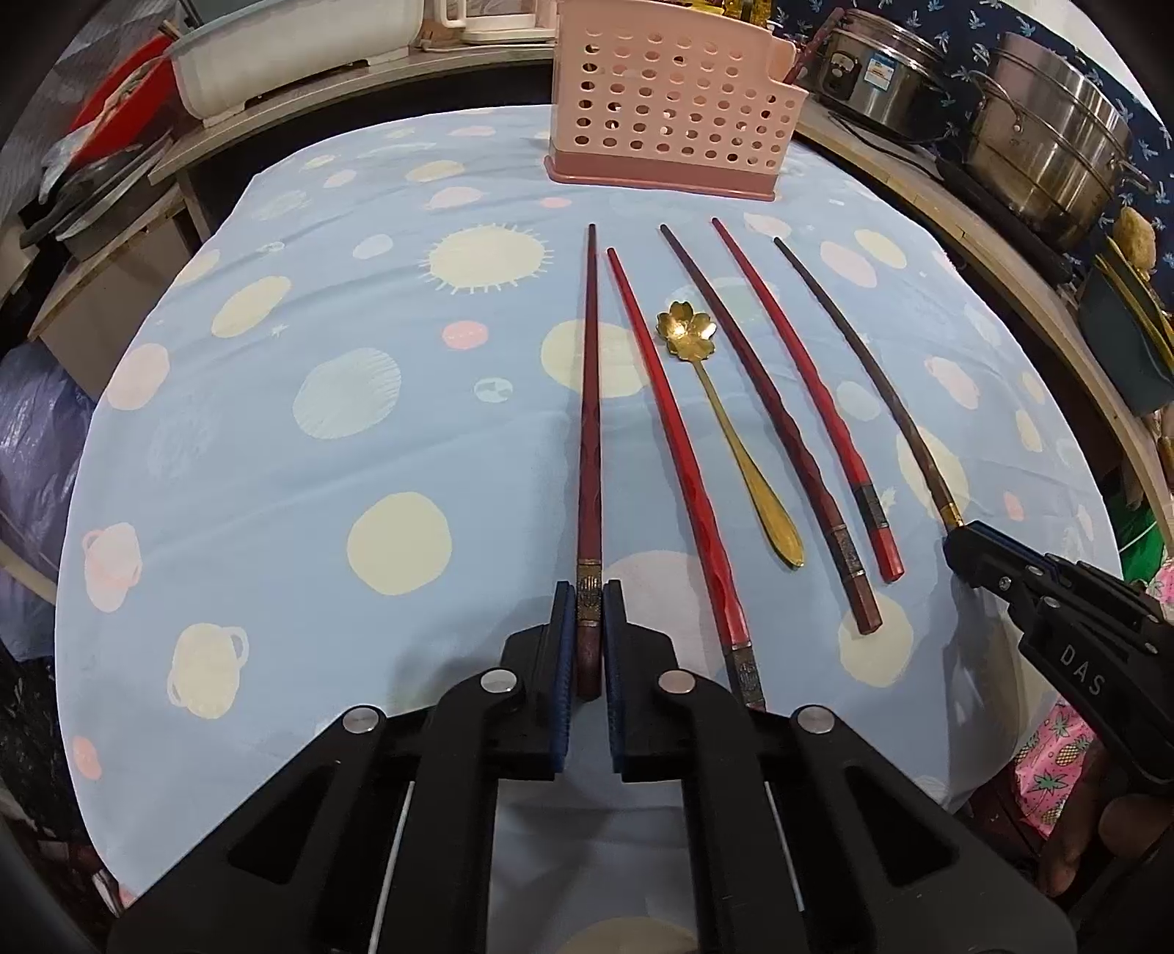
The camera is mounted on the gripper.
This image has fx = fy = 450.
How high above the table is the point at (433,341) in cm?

0.0 cm

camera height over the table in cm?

13.2 cm

